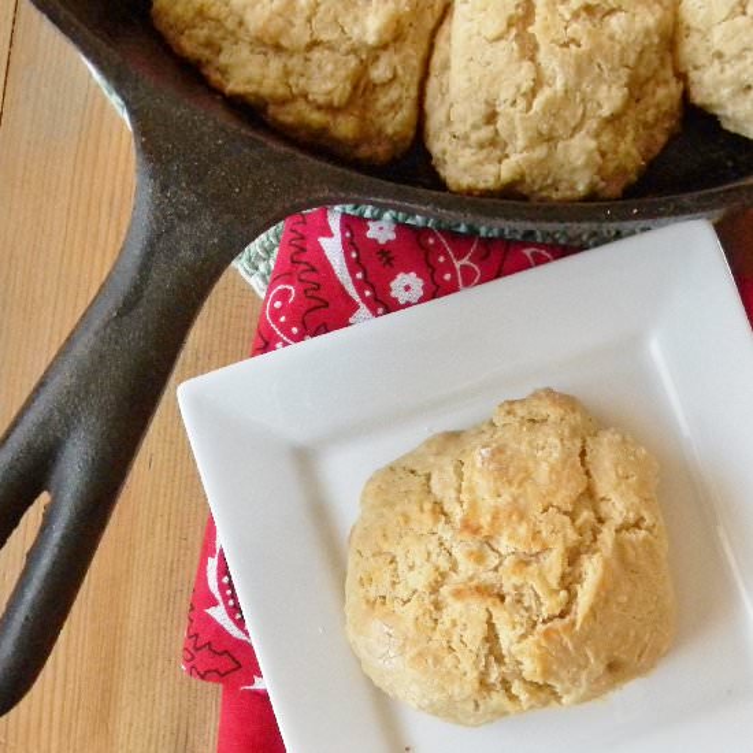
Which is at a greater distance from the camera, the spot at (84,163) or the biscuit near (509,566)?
the spot at (84,163)
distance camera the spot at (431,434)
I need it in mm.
413 mm
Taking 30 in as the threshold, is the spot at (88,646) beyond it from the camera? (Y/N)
N
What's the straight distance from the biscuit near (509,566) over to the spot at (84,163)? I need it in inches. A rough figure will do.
7 in
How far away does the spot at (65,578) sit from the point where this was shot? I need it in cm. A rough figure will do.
34 cm
